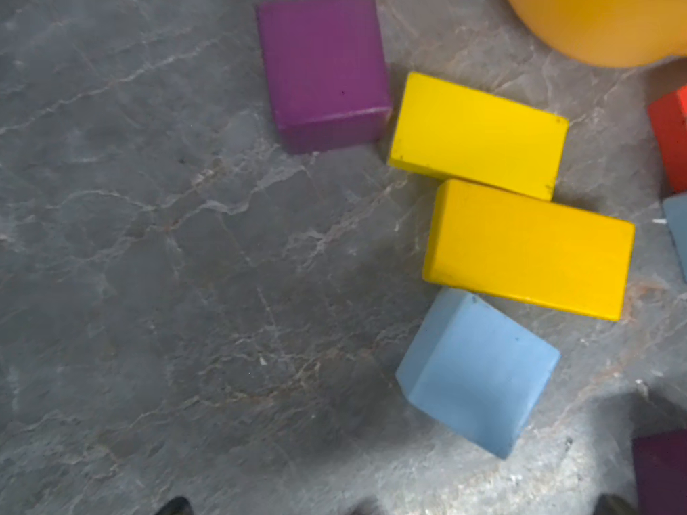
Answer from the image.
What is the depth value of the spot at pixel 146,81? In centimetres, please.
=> 14.0 centimetres
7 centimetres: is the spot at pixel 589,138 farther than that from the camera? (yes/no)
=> Yes
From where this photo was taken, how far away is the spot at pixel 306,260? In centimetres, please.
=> 14.0 centimetres
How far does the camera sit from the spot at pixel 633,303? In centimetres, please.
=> 14.1 centimetres
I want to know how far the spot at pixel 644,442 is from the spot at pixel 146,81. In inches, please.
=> 7.3 inches
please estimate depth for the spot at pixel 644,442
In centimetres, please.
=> 13.8 centimetres
